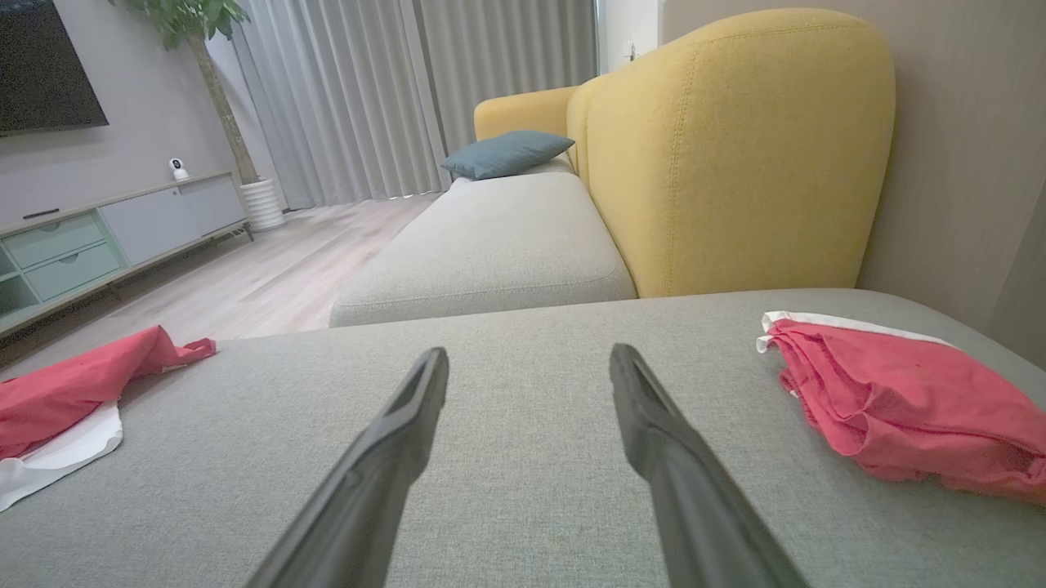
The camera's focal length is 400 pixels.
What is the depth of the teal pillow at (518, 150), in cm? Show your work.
Actual size ≈ 52.6 cm
Endpoints: (451, 171), (564, 137)
Apparent size = √((564 - 451)² + (171 - 137)²) = 118 px
Distance from the camera = focal length · actual size / apparent size = 400 · 52.6 / 118 = 178.3 cm
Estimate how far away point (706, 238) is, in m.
0.57
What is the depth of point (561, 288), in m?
0.68
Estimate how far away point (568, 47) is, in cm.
315.4
